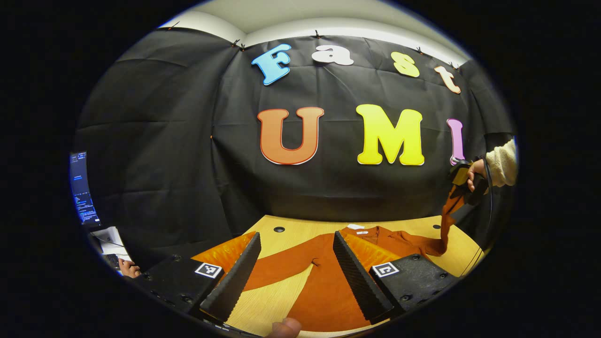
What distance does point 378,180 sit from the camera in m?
0.606

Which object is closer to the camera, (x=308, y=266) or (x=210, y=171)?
(x=308, y=266)

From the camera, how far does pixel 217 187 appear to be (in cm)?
73.6

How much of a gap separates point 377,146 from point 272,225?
651mm

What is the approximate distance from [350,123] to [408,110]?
12.53 inches

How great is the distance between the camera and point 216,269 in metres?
0.064

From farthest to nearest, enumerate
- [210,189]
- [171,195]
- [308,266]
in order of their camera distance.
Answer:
1. [210,189]
2. [171,195]
3. [308,266]

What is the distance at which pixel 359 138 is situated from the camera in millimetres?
597

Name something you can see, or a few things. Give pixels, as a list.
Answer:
- monitor [80,188]
- wooden table [268,305]
- rust-orange garment [324,287]

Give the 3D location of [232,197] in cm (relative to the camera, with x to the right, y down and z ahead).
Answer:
(-38.0, 16.3, 78.7)

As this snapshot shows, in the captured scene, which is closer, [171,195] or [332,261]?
[332,261]

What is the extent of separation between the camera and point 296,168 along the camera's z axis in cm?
68.2

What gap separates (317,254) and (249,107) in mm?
833

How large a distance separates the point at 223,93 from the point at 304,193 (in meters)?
0.784

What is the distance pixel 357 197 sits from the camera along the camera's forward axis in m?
0.652

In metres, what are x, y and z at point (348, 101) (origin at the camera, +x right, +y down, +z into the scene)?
(0.225, -0.368, 0.590)

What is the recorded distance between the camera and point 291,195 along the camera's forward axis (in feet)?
2.361

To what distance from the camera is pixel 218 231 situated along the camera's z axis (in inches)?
28.49
